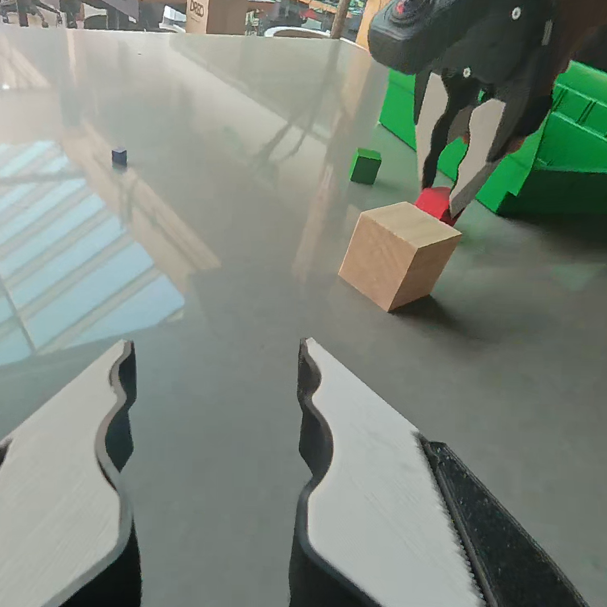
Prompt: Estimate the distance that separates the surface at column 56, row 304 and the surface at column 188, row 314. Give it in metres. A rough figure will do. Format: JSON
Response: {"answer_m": 0.08}

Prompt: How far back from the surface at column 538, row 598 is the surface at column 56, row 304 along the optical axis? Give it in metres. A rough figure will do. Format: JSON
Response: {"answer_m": 0.20}

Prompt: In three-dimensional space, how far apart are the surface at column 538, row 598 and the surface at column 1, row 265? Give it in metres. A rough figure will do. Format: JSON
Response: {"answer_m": 0.32}

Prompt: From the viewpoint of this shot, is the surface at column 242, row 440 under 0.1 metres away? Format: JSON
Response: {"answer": false}

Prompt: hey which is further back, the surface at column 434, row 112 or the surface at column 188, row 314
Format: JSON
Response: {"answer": "surface at column 434, row 112"}

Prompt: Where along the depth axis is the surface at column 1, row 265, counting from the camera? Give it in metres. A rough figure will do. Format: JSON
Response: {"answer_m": 0.28}

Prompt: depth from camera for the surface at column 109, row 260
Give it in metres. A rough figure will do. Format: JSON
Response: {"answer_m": 0.32}

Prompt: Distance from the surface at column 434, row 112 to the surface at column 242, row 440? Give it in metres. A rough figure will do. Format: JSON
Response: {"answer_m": 0.32}

